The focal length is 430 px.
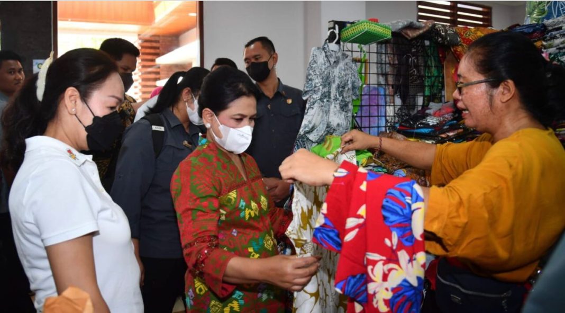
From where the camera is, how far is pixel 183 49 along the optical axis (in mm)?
5547

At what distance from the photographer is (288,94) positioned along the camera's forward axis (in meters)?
3.45

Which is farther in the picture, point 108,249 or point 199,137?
point 199,137

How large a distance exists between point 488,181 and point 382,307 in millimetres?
476

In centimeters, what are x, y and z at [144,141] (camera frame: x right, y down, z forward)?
(-72, -8, 222)

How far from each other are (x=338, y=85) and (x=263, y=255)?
113 cm

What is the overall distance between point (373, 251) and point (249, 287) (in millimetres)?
673

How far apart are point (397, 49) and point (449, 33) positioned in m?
0.32

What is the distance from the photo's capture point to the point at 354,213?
1.26m

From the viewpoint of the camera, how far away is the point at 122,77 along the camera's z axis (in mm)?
3293

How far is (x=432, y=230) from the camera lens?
121 centimetres

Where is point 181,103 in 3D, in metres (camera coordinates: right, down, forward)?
(-0.59, -0.31, 2.48)

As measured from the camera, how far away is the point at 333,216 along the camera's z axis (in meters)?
1.31

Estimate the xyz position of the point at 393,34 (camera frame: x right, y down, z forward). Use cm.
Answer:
(69, -76, 266)

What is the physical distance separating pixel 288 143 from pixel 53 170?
7.19ft

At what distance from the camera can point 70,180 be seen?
46.8 inches

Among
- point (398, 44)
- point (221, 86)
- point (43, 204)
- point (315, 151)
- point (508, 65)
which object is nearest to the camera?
point (43, 204)

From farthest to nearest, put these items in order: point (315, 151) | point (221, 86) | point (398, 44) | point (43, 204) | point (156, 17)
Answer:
point (156, 17) → point (398, 44) → point (315, 151) → point (221, 86) → point (43, 204)

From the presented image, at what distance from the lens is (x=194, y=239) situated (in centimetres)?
150

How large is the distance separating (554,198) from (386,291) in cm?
64

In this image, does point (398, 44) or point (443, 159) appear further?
point (398, 44)

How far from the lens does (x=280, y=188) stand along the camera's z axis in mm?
2588
